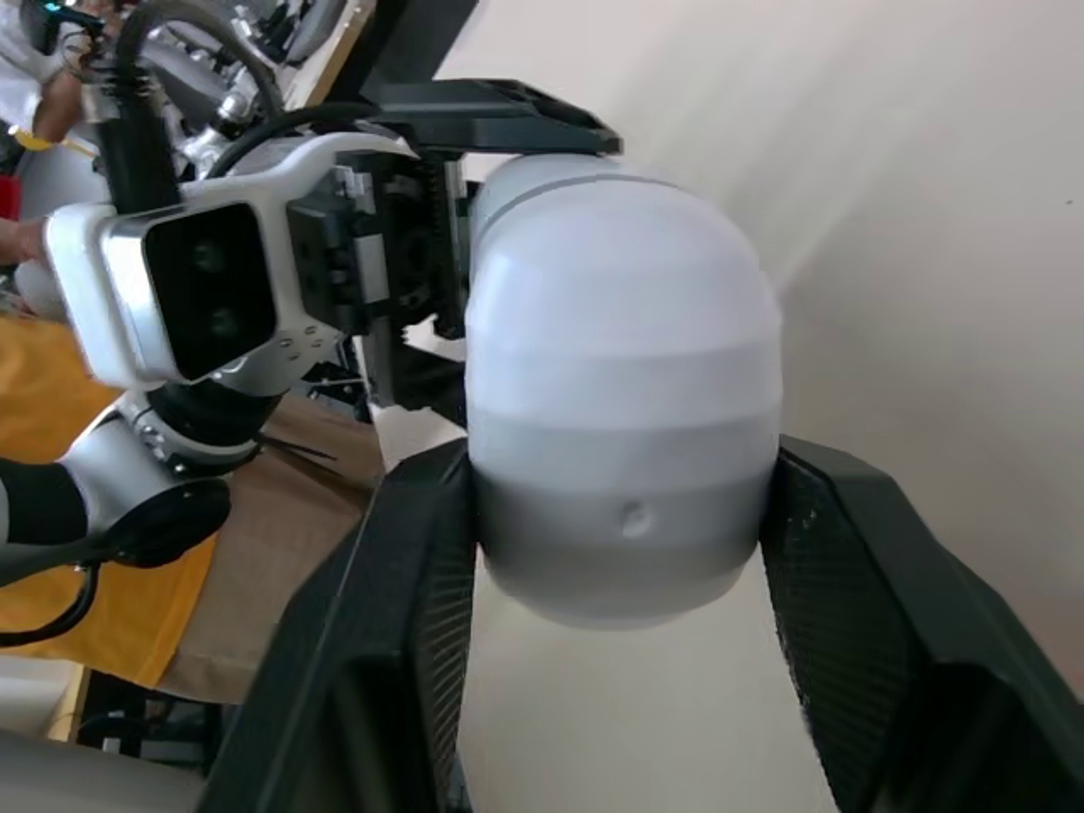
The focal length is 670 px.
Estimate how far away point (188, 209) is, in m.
0.162
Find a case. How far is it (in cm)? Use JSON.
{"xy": [625, 425], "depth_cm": 7.7}
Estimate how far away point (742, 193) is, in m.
0.242
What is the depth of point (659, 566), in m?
0.082
